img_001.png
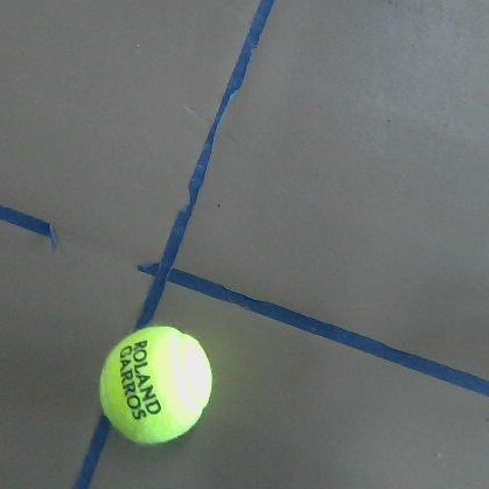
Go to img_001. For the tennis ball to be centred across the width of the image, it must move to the right.
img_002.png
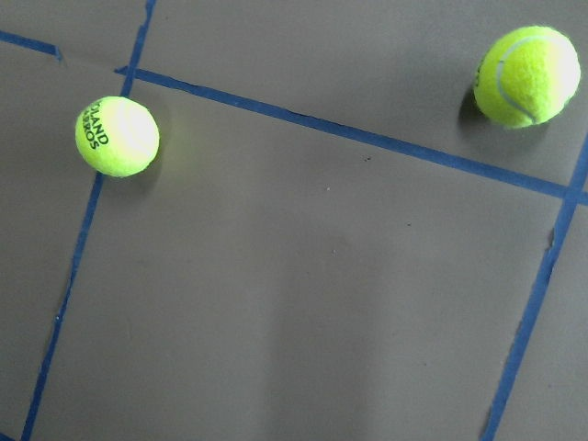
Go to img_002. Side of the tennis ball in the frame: right.
